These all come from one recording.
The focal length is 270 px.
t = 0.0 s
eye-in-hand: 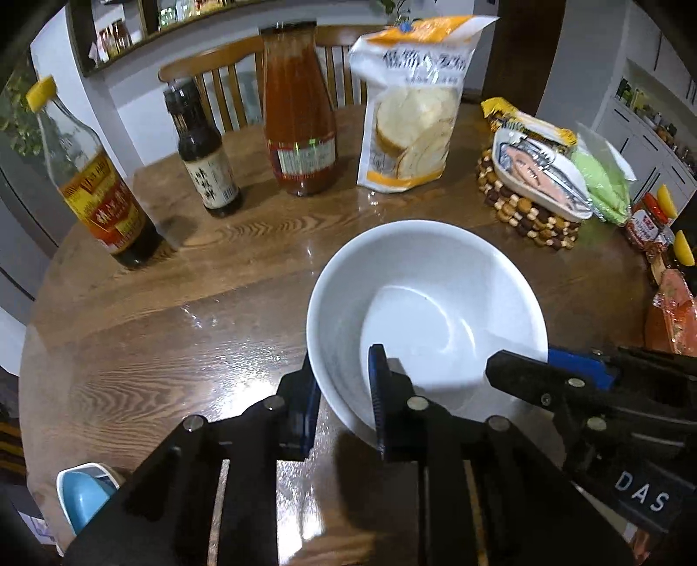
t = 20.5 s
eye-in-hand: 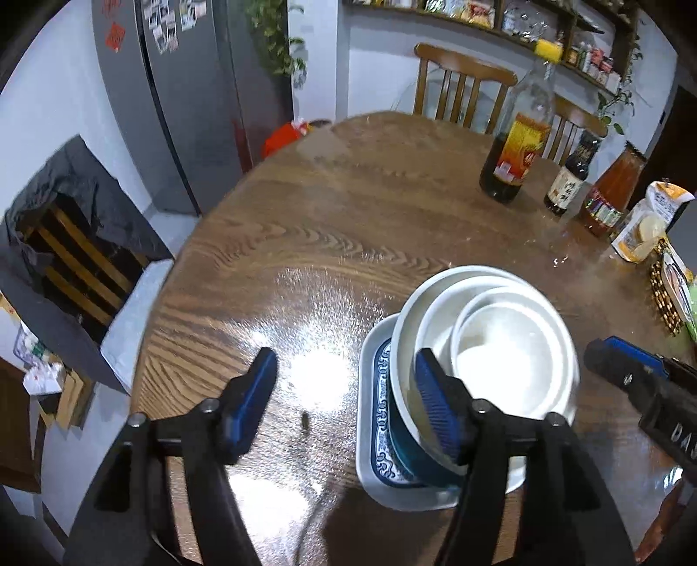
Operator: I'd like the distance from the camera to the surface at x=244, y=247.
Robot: 26.6 cm.
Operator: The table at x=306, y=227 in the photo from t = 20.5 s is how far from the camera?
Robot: 28.4 cm.
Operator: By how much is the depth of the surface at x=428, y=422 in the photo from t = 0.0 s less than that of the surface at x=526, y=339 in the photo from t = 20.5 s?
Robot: 8.6 cm.
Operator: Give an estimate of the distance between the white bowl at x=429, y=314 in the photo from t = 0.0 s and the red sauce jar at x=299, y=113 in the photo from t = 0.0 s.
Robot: 19.4 cm.
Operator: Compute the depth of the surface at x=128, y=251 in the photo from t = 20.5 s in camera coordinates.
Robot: 58.1 cm.
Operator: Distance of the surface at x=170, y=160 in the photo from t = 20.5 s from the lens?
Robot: 101.1 cm.
